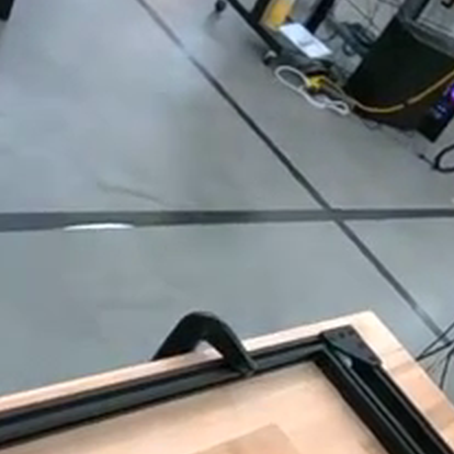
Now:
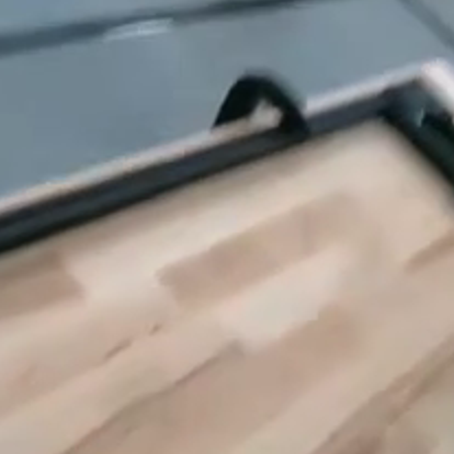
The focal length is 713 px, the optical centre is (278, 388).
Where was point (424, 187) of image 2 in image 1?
[347, 428]
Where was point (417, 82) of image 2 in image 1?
[347, 331]
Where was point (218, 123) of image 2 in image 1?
[160, 356]
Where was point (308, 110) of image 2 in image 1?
[247, 350]
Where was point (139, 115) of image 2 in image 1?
[86, 304]
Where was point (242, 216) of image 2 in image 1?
[175, 445]
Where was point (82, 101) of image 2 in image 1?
[33, 285]
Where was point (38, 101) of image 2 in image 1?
out of view
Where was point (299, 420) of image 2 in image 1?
out of view
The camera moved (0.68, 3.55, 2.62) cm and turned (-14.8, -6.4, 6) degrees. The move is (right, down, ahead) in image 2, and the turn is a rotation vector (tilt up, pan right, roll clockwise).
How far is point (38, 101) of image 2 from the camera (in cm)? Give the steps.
In image 1: out of view, so can't triangulate
Depth by eye: about 182.3 cm
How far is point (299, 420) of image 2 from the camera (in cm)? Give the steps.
In image 1: out of view, so can't triangulate
Depth by eye: about 47.6 cm
